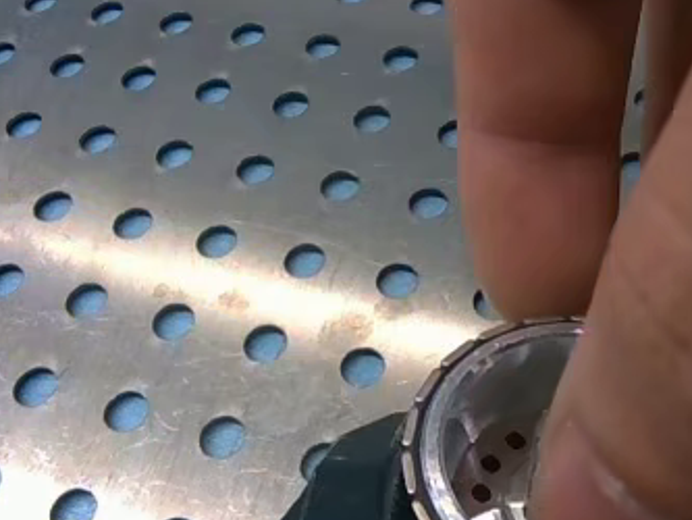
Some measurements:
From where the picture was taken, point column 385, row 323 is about 0.126 m away.
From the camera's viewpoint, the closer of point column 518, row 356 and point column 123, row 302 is point column 518, row 356.
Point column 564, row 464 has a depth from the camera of 0.055 m.
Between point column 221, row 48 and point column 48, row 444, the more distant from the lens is point column 221, row 48.
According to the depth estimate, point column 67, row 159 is 0.161 m from the camera.
